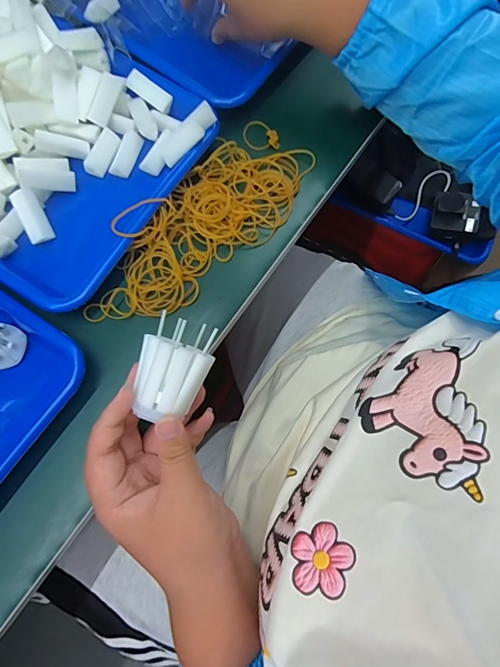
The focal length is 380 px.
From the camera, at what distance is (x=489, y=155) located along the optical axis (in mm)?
332

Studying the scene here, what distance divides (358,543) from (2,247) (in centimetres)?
35.3

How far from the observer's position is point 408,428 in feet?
0.693

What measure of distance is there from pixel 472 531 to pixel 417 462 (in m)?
0.040

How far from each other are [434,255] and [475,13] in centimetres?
44.7

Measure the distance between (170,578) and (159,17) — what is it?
20.85 inches

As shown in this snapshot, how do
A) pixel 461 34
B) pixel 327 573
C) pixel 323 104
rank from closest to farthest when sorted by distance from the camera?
pixel 327 573
pixel 461 34
pixel 323 104

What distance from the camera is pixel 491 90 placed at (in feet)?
0.993

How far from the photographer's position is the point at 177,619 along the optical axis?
0.261 meters

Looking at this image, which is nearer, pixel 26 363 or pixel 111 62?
pixel 26 363

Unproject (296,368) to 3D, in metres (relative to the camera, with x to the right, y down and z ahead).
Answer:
(0.049, 0.037, 0.405)

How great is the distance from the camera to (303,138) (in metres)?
0.412

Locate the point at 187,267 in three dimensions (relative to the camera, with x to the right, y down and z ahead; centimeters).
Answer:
(-5.8, -6.1, 35.2)

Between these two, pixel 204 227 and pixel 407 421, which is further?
pixel 204 227

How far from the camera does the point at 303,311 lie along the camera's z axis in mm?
519

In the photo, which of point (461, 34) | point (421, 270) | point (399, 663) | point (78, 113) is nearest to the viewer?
point (399, 663)

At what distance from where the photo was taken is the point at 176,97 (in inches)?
14.71

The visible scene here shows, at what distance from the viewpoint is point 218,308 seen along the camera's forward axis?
14.01 inches

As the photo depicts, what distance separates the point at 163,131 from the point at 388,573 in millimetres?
396

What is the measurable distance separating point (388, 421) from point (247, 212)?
235 mm

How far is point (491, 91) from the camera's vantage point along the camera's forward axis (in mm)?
303

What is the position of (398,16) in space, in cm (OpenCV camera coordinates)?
(11.6, -24.8, 29.6)

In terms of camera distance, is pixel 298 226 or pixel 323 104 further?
pixel 323 104
